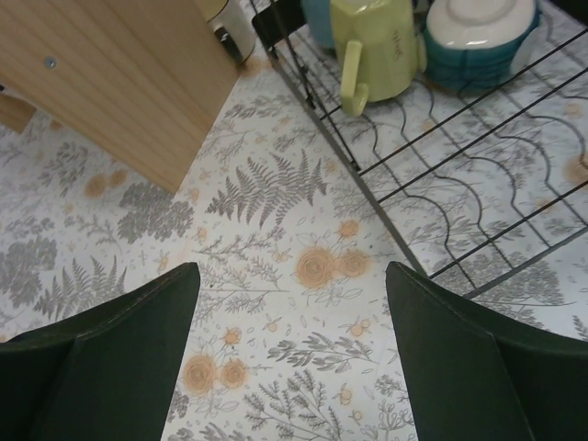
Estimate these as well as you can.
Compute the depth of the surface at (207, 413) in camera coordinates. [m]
It's 0.375 meters away.

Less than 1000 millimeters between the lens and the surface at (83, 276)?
Yep.

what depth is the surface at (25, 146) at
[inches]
The surface at (25, 146) sits about 24.5 inches away.

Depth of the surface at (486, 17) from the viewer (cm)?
It's about 32.6 centimeters away.

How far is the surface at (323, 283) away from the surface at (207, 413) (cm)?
Estimated: 18.3 centimeters.

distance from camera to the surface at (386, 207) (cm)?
Depth: 38.8 centimeters.

